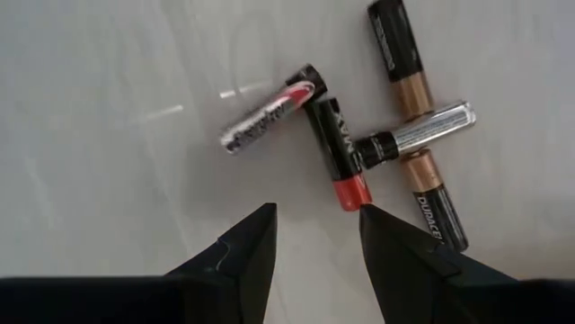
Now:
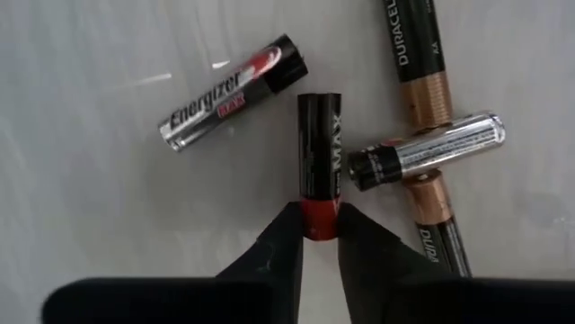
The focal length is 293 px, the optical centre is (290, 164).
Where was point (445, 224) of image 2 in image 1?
[436, 190]
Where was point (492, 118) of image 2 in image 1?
[464, 104]
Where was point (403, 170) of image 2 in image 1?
[399, 149]
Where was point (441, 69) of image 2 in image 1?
[420, 70]
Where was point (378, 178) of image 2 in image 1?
[380, 157]
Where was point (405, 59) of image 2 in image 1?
[392, 65]
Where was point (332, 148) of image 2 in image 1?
[342, 136]
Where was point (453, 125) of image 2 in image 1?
[435, 112]
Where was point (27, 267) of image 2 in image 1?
[107, 250]
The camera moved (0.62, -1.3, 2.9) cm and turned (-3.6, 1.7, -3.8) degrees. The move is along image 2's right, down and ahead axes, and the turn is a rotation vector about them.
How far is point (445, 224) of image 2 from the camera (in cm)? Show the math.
Same point in image 1: (436, 190)
Lens distortion: small
Corrected for the turn = (436, 190) rotated by (3.6, -1.7, 3.8) degrees = (423, 180)
Shift in y = 180 - 224 = -44 px
Pixels from centre = 180 - 164 = 16 px
Depth = (focal length · move down - pixels from centre · move ahead) / shift = (293 · (-1.3) - 16 · 2.9) / (-44) = (-380.9 - 46.4) / (-44) = -427.3 / (-44) = 9.7 cm
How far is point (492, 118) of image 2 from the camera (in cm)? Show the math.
Same point in image 1: (464, 104)
Lens distortion: small
Corrected for the turn = (464, 104) rotated by (3.6, -1.7, 3.8) degrees = (459, 97)
Shift in x = 459 - 492 = -33 px
Pixels from centre = 459 - 290 = 169 px
Depth = (focal length · move right - pixels from centre · move ahead) / shift = (293 · 0.62 - 169 · 2.9) / (-33) = (181.66 - 490.1) / (-33) = -308.44 / (-33) = 9.3 cm
